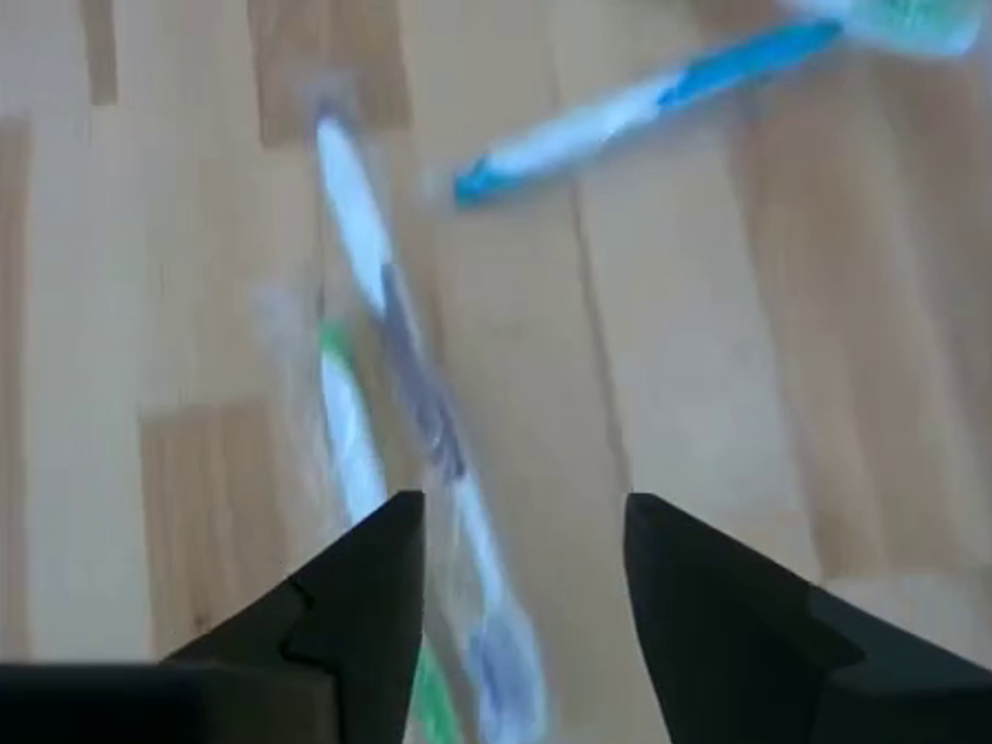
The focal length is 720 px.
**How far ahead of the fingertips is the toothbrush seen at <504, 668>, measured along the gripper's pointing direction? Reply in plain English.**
For the fingertips to be even with the toothbrush seen at <504, 668>, the arm must advance 51 mm.

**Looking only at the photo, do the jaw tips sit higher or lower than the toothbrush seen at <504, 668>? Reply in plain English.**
The jaw tips are higher in the photo.

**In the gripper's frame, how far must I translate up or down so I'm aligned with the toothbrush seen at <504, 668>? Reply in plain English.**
The gripper's vertical error to the toothbrush seen at <504, 668>, expressed in its own frame, is 73 mm down.

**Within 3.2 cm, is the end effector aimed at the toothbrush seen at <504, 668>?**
No.

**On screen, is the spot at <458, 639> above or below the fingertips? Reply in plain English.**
In the photo, the spot at <458, 639> is below the fingertips.

